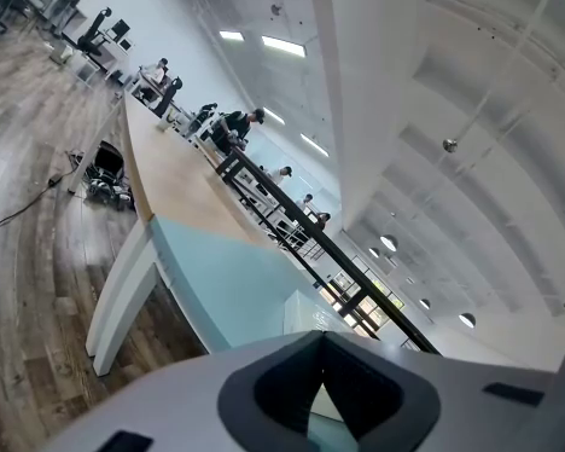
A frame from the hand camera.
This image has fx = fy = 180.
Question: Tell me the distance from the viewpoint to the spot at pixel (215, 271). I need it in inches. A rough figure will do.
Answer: 15

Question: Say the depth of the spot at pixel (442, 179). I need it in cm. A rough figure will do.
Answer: 254

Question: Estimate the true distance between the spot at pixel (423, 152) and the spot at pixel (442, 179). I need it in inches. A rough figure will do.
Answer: 25

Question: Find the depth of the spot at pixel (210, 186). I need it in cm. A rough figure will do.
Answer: 93

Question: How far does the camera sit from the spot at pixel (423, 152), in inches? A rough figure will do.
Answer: 100

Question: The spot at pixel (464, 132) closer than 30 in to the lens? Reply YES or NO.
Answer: NO

